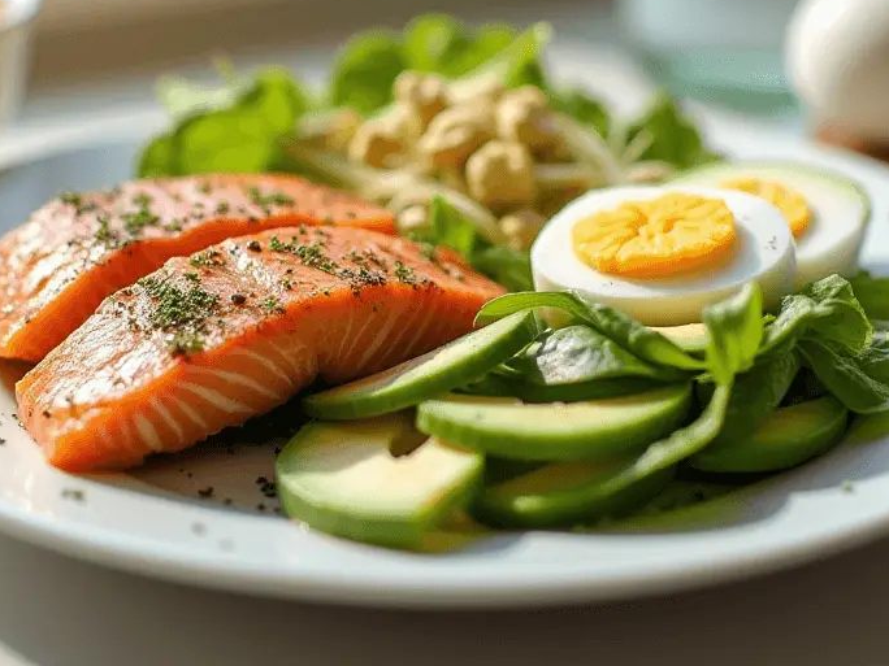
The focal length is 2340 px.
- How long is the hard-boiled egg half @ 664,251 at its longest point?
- 6.0 cm.
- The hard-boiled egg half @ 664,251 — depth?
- 53.3 cm.
